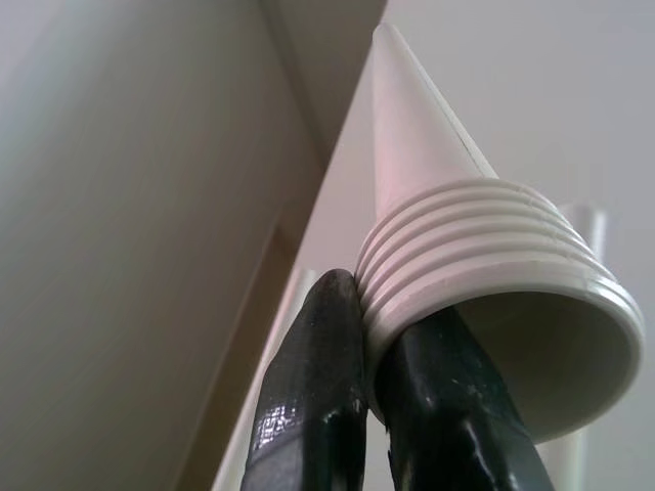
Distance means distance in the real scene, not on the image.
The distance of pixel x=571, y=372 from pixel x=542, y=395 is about 0.3 inches.
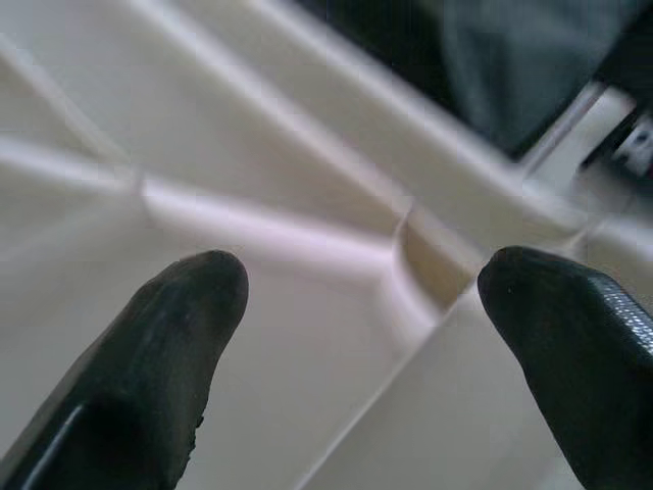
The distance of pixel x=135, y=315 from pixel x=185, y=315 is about 0.3 inches.
